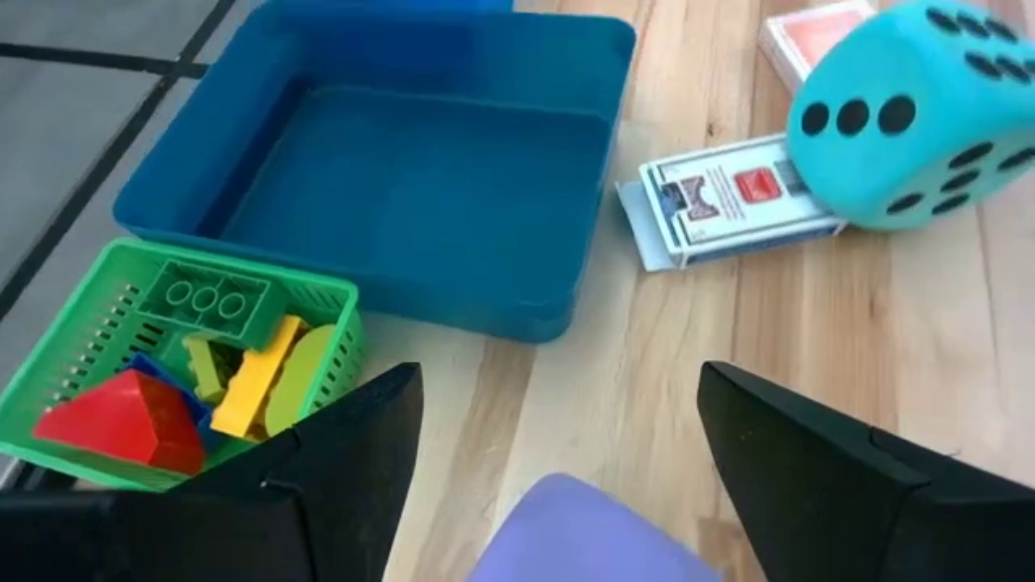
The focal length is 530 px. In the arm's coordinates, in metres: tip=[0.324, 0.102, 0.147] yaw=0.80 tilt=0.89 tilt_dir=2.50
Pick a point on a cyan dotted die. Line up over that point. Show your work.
Cyan dotted die: at (911, 123)
Where the gripper would land: (591, 473)
Gap right in the image ≈ 0.147 m
Gap up in the image ≈ 0.136 m
Image right, in the arm's axes = (cos(yaw), sin(yaw)) = (cos(0.80), sin(0.80)) = (0.697, 0.717)
Image up, in the arm's axes = (-sin(yaw), cos(yaw)) = (-0.717, 0.697)
Move = gap right × image right + gap up × image up = 0.147 × (0.697, 0.717) + 0.136 × (-0.717, 0.697) = (0.005, 0.200) m
Goal = tip + move = (0.324, 0.102) + (0.005, 0.200) = (0.329, 0.302) m
Distance to move = √(0.005² + 0.200²) = 0.200 m
Lined up before the move (within 0.02 m)? 0.200 ≥ 0.02, so no
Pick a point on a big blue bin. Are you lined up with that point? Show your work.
Big blue bin: at (379, 156)
Where the gripper would land: (591, 473)
Gap right in the image ≈ -0.132 m
Gap up in the image ≈ 0.226 m
Image right, in the arm's axes = (cos(yaw), sin(yaw)) = (cos(0.80), sin(0.80)) = (0.697, 0.717)
Image up, in the arm's axes = (-sin(yaw), cos(yaw)) = (-0.717, 0.697)
Move = gap right × image right + gap up × image up = -0.132 × (0.697, 0.717) + 0.226 × (-0.717, 0.697) = (-0.254, 0.063) m
Goal = tip + move = (0.324, 0.102) + (-0.254, 0.063) = (0.070, 0.165) m
Distance to move = √((-0.254)² + 0.063²) = 0.262 m
Lined up (within 0.02 m)? 0.262 ≥ 0.02, so no
